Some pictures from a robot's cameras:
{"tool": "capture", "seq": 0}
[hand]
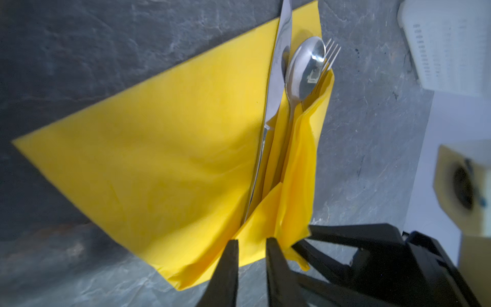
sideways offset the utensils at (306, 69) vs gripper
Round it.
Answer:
4 cm to the right.
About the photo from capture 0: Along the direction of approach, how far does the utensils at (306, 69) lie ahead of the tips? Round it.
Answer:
8 cm.
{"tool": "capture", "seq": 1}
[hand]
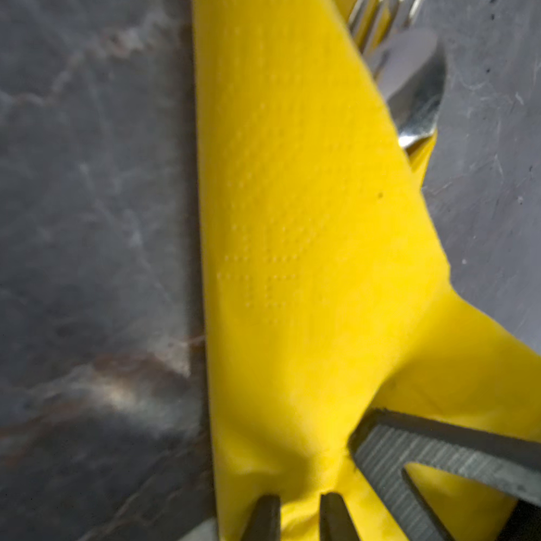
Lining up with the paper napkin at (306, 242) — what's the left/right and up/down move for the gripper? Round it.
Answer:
0 cm to the right, then 7 cm up.
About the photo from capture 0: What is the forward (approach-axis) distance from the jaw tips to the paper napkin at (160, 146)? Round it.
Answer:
2 cm.
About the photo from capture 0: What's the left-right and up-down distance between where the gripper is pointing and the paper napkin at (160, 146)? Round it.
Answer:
5 cm to the left, then 5 cm up.
